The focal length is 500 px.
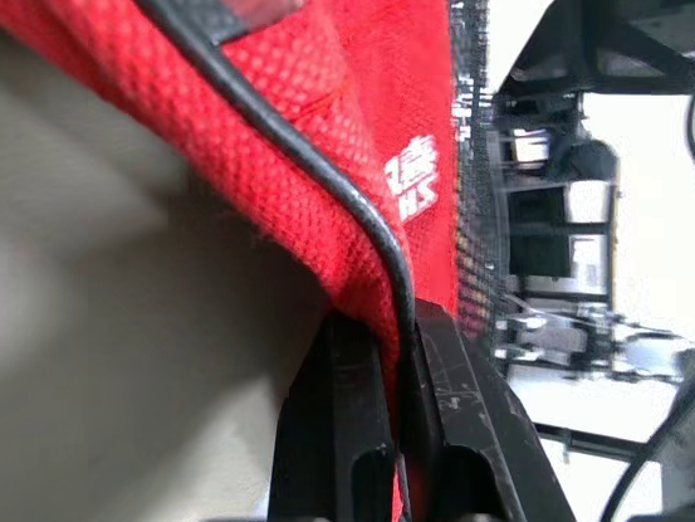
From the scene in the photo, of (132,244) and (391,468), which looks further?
(132,244)

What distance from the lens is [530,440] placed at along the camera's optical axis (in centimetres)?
6.3

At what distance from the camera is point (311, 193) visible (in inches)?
2.44

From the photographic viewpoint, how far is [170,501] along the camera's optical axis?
0.094m

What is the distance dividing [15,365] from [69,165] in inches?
1.25

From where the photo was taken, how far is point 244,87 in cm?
5.6

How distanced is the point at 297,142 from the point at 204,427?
0.066 metres

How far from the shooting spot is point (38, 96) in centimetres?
6.9

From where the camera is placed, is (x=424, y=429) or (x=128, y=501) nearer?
(x=424, y=429)

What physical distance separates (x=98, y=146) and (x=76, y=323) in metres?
0.029

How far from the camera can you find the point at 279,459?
0.198 ft

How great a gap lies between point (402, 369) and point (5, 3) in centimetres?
7.1

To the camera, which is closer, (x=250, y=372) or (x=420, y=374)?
(x=420, y=374)

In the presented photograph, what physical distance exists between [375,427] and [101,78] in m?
0.057

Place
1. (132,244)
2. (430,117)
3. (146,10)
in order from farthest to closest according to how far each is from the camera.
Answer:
1. (430,117)
2. (132,244)
3. (146,10)

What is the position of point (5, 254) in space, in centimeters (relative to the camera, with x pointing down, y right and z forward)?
(-0.1, -5.0, 6.9)

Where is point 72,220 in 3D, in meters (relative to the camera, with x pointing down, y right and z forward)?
(-0.006, -0.044, 0.076)

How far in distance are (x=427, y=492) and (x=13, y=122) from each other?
7.7cm

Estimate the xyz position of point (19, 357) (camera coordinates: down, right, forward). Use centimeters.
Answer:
(1.5, -5.0, 7.2)

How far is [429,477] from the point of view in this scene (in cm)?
6.3

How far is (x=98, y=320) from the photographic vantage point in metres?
0.081

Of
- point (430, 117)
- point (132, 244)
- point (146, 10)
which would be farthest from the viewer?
point (430, 117)

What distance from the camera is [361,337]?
71 mm
